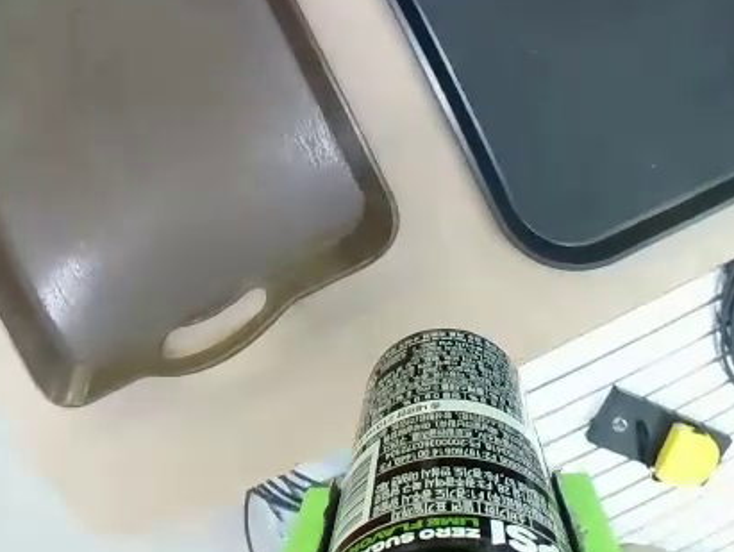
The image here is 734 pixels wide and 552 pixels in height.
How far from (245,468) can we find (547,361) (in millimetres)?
293

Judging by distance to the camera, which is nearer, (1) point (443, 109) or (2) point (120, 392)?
(1) point (443, 109)

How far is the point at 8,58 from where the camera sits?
1.267 ft

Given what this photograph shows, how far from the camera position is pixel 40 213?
41.3 centimetres

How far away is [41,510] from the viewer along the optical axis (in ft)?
1.584

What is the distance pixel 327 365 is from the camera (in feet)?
1.424

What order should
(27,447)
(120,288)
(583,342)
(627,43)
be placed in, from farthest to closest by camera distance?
(583,342)
(27,447)
(120,288)
(627,43)

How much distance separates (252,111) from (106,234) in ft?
0.426

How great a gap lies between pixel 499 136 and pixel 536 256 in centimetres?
7.8

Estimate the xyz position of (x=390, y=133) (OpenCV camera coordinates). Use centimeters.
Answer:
(1.3, -8.8, 39.2)

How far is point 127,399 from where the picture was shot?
44.8 centimetres

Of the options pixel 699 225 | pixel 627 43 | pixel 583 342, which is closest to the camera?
pixel 627 43

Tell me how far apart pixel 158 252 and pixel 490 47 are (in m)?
0.249

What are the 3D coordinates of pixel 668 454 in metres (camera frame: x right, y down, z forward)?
(0.295, 0.174, 0.567)

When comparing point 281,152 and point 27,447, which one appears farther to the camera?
point 27,447

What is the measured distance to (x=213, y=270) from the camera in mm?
417

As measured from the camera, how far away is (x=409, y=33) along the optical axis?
36.7 cm

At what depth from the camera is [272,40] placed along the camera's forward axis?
0.378 m

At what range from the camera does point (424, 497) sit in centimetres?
10.6

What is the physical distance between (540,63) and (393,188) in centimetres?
12.0

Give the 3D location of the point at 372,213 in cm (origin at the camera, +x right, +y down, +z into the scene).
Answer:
(0.3, -3.9, 39.7)

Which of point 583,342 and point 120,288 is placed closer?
point 120,288

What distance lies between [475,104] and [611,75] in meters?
0.089
